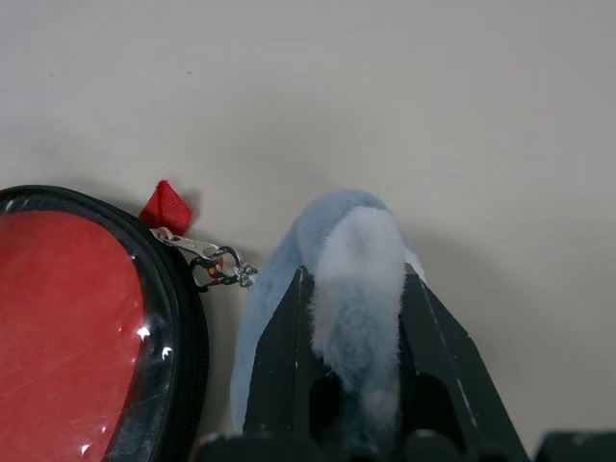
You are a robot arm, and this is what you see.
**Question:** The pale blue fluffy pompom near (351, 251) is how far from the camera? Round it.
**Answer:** Along the camera's viewing axis, the pale blue fluffy pompom near (351, 251) is 7 cm out.

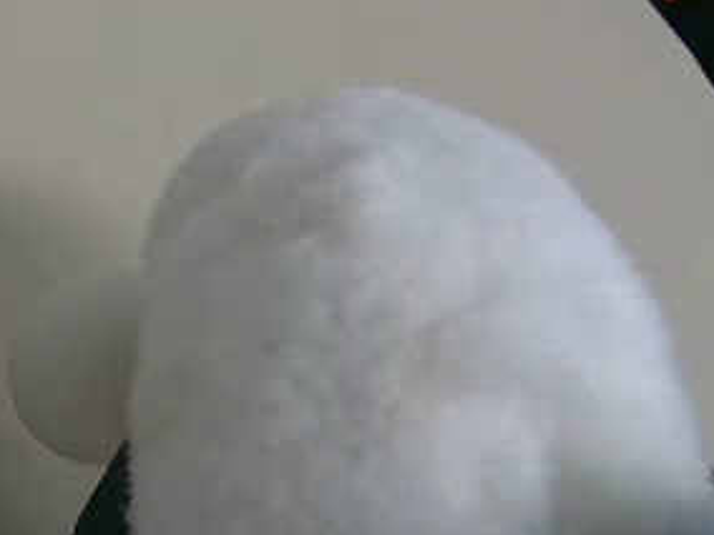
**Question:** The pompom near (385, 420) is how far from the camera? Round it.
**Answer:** Along the camera's viewing axis, the pompom near (385, 420) is 8 cm out.

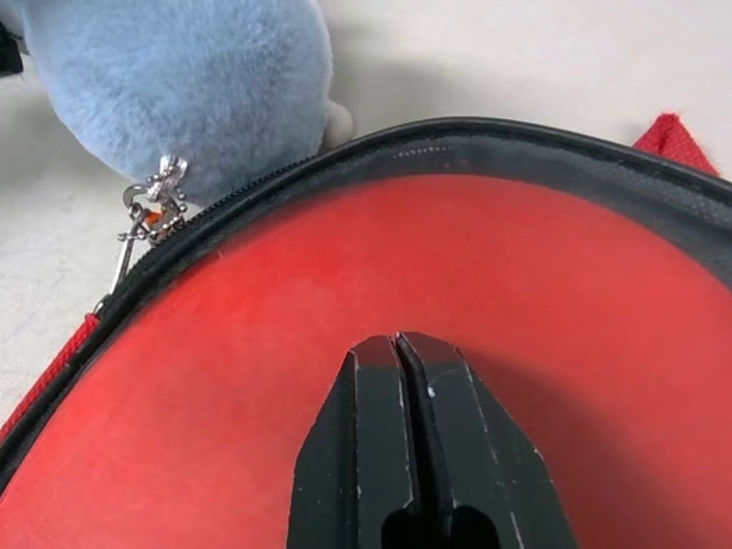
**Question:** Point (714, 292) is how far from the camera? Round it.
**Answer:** Along the camera's viewing axis, point (714, 292) is 11 cm out.

